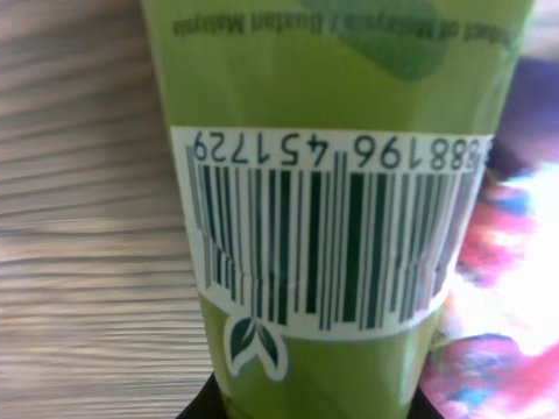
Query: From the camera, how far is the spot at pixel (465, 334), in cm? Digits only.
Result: 12.4
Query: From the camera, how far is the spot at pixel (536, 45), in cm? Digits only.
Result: 8.4
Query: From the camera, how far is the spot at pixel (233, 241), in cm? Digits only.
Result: 6.1
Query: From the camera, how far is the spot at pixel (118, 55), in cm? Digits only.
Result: 9.4
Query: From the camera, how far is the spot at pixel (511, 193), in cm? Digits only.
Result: 9.9
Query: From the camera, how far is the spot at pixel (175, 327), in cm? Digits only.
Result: 13.6
